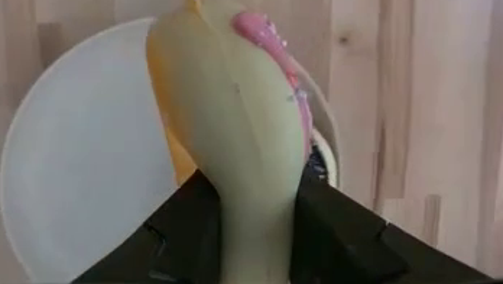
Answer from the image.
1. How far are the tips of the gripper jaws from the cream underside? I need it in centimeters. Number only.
2.0
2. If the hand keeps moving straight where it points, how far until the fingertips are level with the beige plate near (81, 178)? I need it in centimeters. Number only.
15.3
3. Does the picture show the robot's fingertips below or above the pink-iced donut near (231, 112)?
below
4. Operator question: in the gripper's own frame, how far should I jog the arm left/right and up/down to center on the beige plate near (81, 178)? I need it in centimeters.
left: 9.0 and down: 8.2
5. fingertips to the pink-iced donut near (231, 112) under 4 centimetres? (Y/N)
Y
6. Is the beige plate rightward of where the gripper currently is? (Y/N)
N
